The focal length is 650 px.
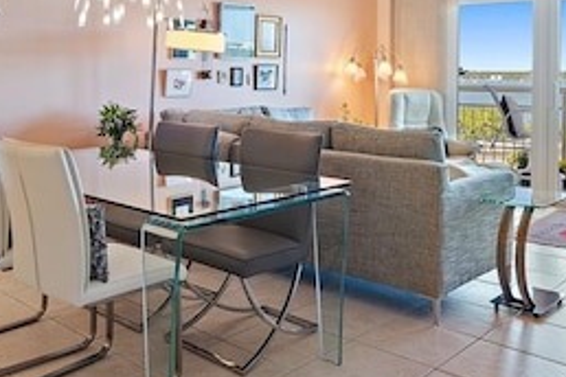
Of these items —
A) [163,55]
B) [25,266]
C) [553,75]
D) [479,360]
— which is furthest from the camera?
[553,75]

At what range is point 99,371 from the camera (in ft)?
9.40

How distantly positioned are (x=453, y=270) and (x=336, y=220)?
64cm

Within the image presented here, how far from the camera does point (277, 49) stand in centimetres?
611

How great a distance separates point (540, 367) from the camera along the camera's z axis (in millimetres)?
3047

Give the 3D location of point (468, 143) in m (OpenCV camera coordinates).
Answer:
(1.75, -0.46, 6.38)

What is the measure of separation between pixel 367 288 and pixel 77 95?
239 centimetres

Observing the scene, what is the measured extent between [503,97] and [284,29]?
226 cm

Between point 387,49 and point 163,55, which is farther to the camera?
point 387,49

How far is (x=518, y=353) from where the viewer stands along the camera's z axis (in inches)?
125

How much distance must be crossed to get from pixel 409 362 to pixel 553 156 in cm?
421

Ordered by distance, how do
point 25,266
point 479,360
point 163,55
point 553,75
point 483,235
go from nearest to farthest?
1. point 25,266
2. point 479,360
3. point 483,235
4. point 163,55
5. point 553,75

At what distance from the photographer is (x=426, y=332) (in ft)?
11.1

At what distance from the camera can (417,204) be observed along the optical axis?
11.0 ft

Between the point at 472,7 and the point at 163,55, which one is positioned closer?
the point at 163,55

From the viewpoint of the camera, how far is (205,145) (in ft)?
12.1

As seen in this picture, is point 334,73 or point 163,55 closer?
point 163,55

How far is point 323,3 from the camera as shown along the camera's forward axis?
21.6ft

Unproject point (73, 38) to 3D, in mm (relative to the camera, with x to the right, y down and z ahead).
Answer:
(-1505, -1080, 4479)

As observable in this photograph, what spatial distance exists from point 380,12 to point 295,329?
4.96 metres

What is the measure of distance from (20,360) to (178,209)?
111 centimetres

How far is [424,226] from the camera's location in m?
3.36

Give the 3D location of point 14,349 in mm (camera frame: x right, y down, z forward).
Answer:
(-1231, 719, 3020)
